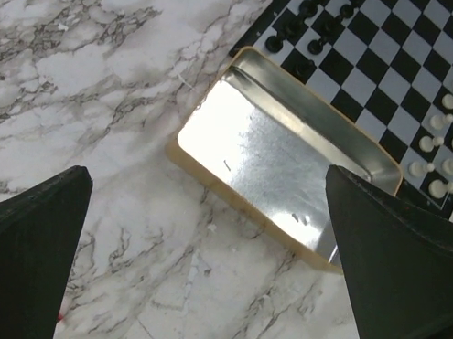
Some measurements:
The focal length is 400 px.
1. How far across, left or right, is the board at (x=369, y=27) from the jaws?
Right: 6.6in
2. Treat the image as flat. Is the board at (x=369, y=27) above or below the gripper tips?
Above
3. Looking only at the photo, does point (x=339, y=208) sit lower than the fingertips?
Yes
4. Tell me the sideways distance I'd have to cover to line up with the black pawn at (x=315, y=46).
Right: 3.9in
